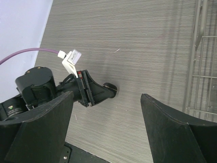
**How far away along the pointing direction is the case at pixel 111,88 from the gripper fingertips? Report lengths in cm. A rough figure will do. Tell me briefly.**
I'd say 17 cm.

